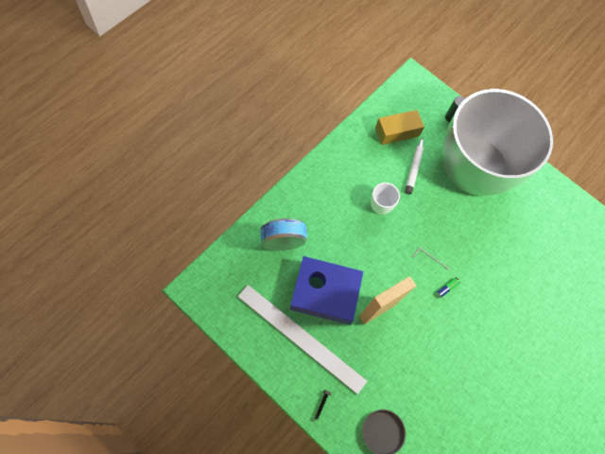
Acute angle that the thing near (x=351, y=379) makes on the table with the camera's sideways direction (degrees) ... 38°
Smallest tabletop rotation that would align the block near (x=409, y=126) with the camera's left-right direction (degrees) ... 17°
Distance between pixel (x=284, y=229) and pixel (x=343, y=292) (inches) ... 6.2 in
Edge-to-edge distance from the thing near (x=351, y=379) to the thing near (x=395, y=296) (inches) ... 3.1 in
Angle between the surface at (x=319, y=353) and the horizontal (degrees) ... 0°
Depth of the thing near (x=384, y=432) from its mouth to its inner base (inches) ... 0.4 in
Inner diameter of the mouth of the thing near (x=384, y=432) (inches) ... 2.8 in
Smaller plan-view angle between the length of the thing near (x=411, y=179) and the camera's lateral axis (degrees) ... 73°
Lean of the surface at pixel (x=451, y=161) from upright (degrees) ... 7°
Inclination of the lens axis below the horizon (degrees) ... 69°
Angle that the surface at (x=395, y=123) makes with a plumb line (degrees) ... 90°
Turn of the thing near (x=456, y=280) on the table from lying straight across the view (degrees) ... 36°
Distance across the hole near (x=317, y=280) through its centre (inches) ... 1.3 in
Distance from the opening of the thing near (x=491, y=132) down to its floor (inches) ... 5.2 in
